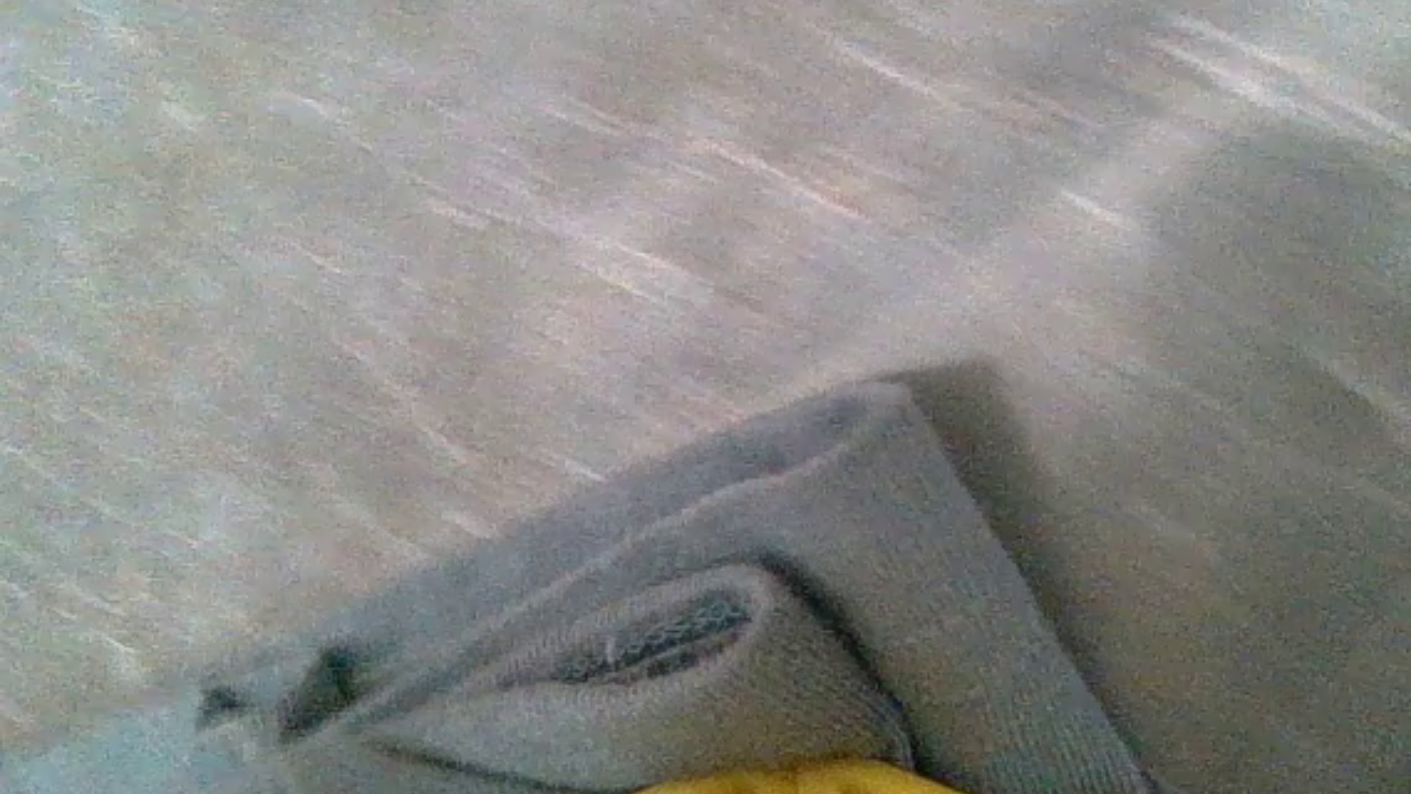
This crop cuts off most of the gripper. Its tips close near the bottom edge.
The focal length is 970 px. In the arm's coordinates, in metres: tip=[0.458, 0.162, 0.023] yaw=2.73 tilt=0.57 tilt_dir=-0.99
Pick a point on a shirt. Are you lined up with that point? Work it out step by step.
Shirt: pixel (968, 586)
Where the gripper would land: (822, 776)
Offset right in the picture ≈ 0.015 m
Offset up in the picture ≈ 0.023 m
Picture right, in the arm's axes = (cos(yaw), sin(yaw)) = (cos(2.73), sin(2.73)) = (-0.916, 0.400)
Picture up, in the arm's axes = (-sin(yaw), cos(yaw)) = (-0.400, -0.916)
Move = offset right × picture right + offset up × picture up = 0.015 × (-0.916, 0.400) + 0.023 × (-0.400, -0.916) = (-0.023, -0.015) m
Goal = tip + move = (0.458, 0.162) + (-0.023, -0.015) = (0.435, 0.147) m
Length of the move = √((-0.023)² + (-0.015)²) = 0.027 m
Lined up (within 0.02 m)? 0.027 ≥ 0.02, so no
